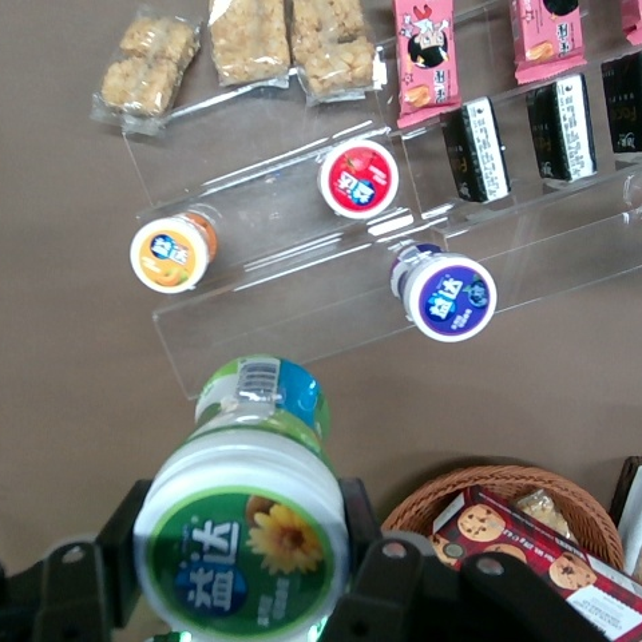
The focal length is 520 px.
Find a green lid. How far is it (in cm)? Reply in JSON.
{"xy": [241, 543], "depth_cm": 12.3}
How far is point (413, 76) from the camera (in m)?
0.441
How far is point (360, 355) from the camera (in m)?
0.575
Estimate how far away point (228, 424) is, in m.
0.142
